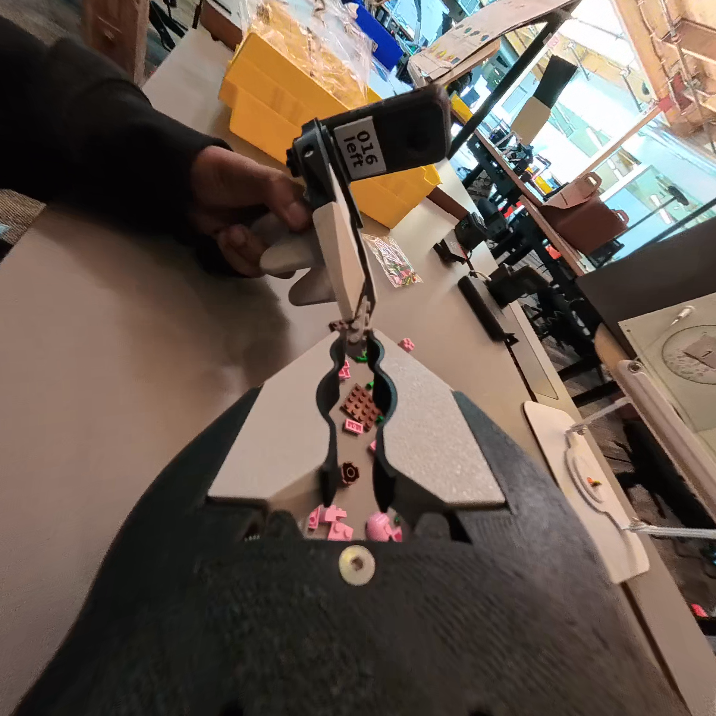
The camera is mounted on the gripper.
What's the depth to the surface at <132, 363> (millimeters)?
177 mm
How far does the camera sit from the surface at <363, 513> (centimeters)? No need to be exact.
21 cm
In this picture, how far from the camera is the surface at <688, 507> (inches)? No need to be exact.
58 in
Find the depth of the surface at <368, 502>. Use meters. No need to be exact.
0.22 m
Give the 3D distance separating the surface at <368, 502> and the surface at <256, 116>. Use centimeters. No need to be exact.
44 cm
